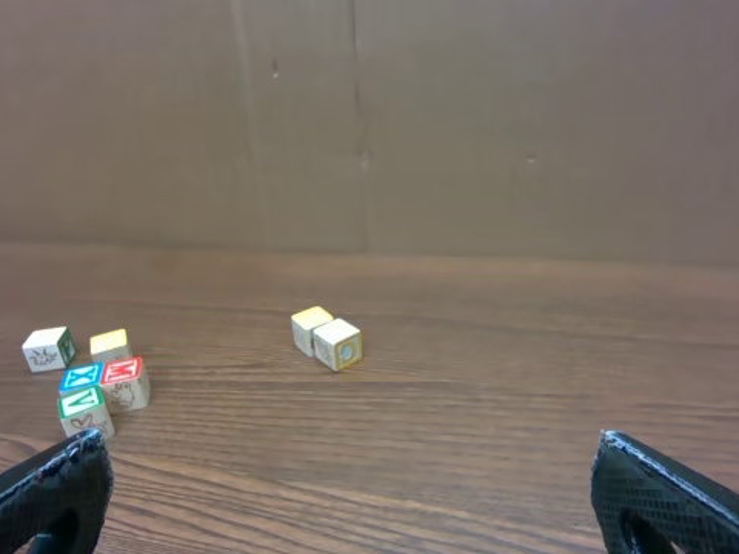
Side to side, the width of the whitish block at <337, 336> is about 4 cm.
